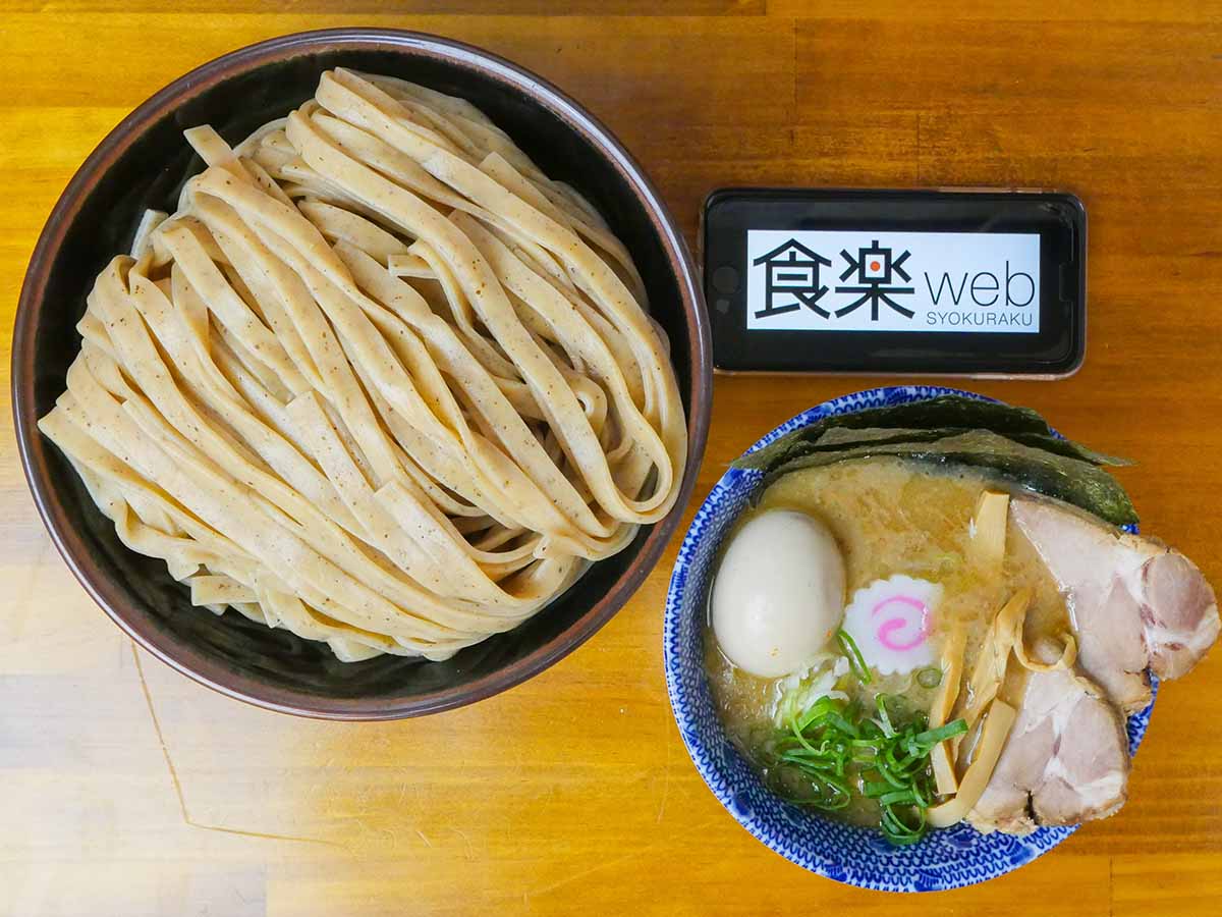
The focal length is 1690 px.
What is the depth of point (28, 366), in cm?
52.5
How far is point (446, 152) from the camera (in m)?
0.52
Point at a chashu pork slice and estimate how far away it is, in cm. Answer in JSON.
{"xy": [1057, 758], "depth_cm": 59.3}
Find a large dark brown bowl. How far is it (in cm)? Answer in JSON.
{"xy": [159, 181], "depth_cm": 54.5}
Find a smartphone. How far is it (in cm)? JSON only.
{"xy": [894, 280], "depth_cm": 61.0}
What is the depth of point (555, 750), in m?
0.62
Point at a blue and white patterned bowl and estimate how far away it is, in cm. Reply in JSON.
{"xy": [737, 774], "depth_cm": 59.6}
